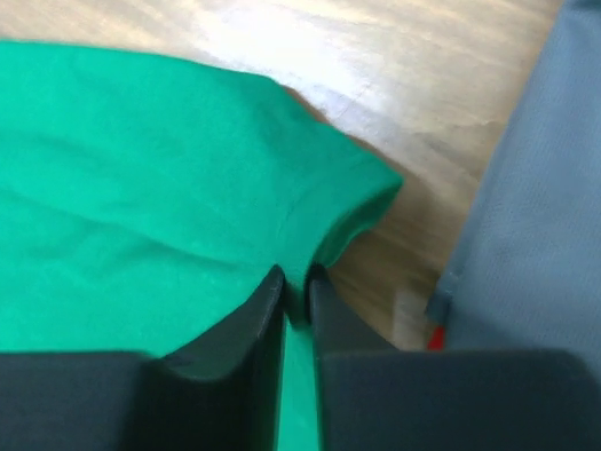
Tell me how far it is between the spot at pixel x=124, y=282 and the dark grey t-shirt located at x=564, y=167. Use cm.
21 centimetres.
Quick check: how far is the spot at pixel x=62, y=145 from the spot at pixel x=16, y=47, in cm?
7 centimetres.
The spot at pixel x=464, y=236 — depth, in cm?
16 centimetres.
How far does the dark grey t-shirt located at x=564, y=167 lie from the point of view of this shot, in cm?
13 centimetres.
Measure how much further back the spot at pixel x=62, y=145 is relative to the spot at pixel x=231, y=167. Use cm.
4 centimetres.
The spot at pixel x=426, y=73 and the spot at pixel x=168, y=340: which one is nearer to the camera?
The spot at pixel x=426, y=73.
Tell me how far into the scene the spot at pixel x=16, y=47 sits, measured from the camera. Use cm.
26 centimetres.
